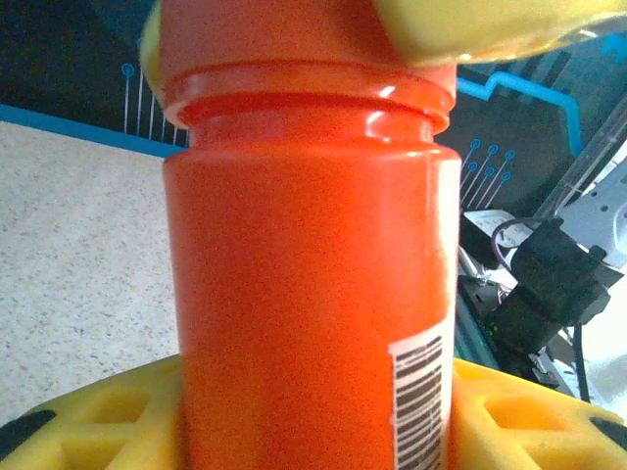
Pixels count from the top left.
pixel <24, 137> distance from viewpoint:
48.5 centimetres.
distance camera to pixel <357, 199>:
4.9 centimetres.
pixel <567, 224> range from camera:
37.0 centimetres.
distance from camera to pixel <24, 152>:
46.1 centimetres.
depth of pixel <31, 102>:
55.1 centimetres.
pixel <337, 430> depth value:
5.4 centimetres.
